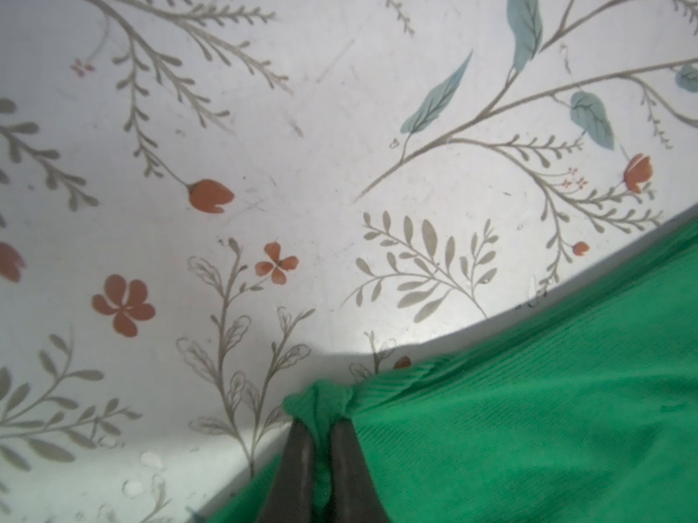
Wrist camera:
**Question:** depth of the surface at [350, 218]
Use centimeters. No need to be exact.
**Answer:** 9 cm.

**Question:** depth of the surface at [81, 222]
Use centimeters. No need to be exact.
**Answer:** 7 cm.

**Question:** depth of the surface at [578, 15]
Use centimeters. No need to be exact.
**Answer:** 9 cm.

